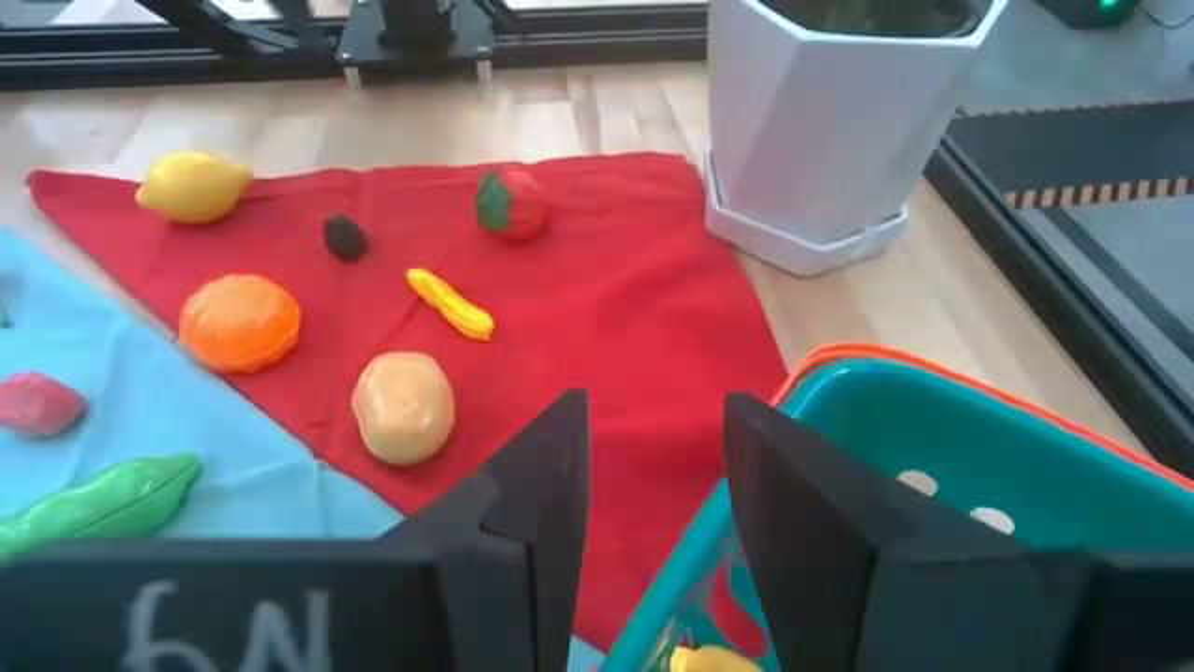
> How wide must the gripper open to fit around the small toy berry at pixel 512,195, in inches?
1.6in
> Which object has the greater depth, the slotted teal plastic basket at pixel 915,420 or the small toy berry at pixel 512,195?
The small toy berry
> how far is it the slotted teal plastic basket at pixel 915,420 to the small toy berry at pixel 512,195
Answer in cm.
23.9cm
